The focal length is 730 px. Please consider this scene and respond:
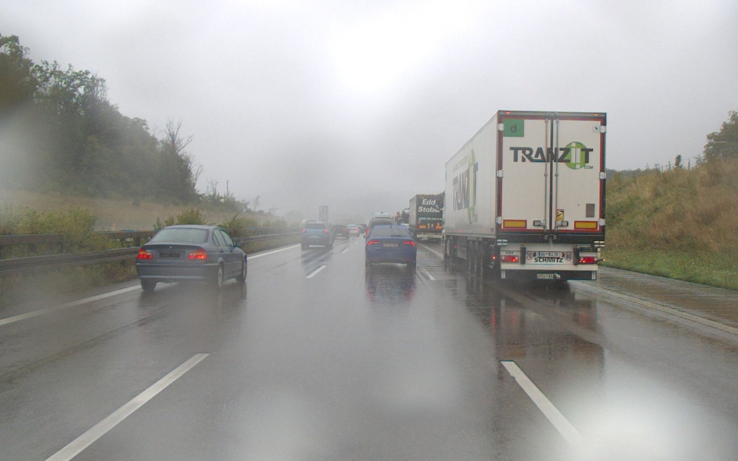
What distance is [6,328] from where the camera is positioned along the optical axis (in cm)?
1072

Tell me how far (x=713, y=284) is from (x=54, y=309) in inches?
632

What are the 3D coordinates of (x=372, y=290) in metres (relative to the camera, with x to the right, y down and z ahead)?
(0.10, 1.89, 24.12)

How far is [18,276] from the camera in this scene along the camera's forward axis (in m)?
14.1

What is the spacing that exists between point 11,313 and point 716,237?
24.9m

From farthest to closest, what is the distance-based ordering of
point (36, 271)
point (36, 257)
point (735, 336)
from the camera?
point (36, 257)
point (36, 271)
point (735, 336)

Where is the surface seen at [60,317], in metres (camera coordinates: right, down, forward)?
(-5.02, 1.35, 12.09)

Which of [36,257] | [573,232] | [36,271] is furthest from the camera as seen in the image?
[573,232]

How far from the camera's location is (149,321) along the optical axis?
15204mm

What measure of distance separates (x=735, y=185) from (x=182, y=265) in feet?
83.0

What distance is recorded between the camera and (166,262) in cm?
1522

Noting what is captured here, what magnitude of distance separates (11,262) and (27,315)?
2433mm

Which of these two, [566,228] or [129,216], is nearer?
[129,216]

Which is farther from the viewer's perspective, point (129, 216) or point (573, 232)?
point (573, 232)

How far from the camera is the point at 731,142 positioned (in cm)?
4679

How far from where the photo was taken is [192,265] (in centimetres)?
1524

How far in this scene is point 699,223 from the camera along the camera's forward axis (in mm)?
28422

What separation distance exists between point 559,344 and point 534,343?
0.58 meters

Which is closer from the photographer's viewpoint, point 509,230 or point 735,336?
point 735,336

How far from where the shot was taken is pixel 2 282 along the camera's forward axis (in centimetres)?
1347

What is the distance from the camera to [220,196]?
1542 centimetres

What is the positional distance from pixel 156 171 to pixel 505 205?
7779 mm

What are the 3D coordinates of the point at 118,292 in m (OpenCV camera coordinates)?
(-5.24, 1.23, 15.45)
